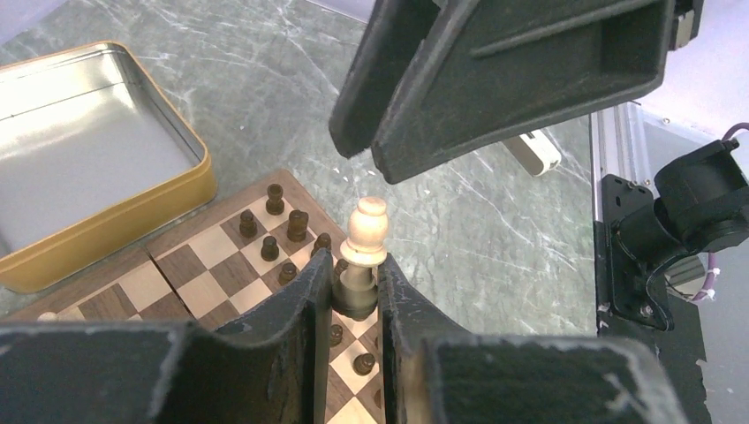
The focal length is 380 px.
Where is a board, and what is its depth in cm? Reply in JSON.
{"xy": [222, 278], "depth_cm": 31.5}
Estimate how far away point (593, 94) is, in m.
0.106
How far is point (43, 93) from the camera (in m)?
0.369
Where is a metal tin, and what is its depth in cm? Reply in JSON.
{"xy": [108, 172], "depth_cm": 36.4}
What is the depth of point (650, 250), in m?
0.416
